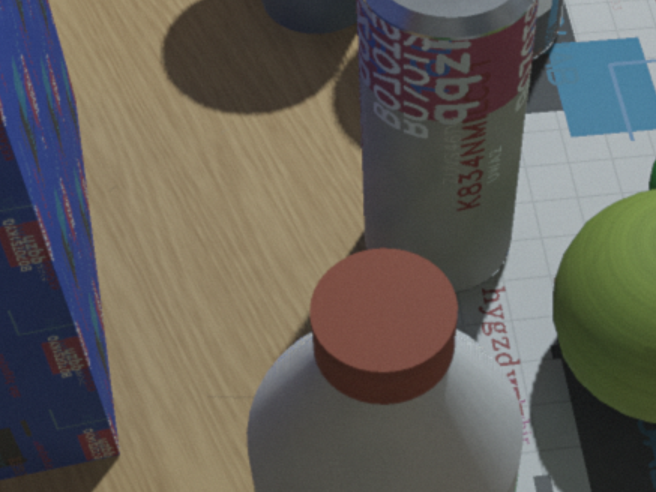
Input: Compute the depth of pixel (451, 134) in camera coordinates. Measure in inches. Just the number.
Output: 15.7
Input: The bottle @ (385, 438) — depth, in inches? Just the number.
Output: 11.1
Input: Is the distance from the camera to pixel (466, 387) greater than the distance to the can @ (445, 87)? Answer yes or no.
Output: No
